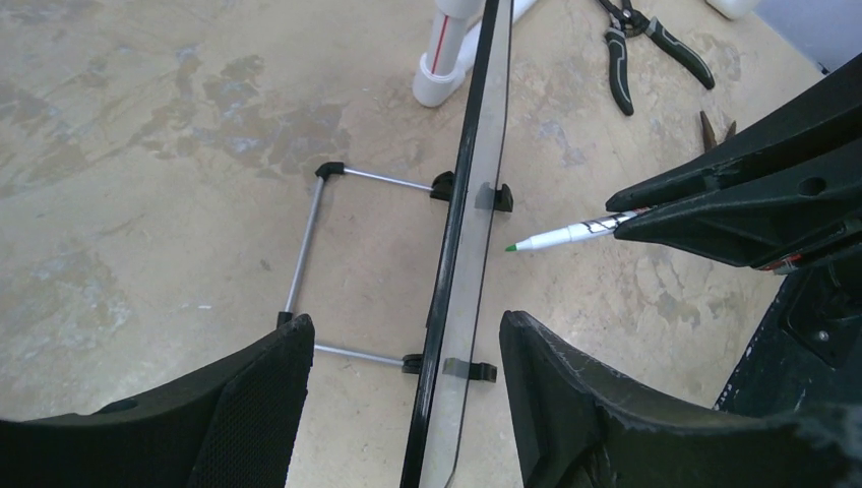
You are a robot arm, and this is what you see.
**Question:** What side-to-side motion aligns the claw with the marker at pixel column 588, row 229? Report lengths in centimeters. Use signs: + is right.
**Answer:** 8.8

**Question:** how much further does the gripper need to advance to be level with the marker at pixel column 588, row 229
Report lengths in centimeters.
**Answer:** 8.0

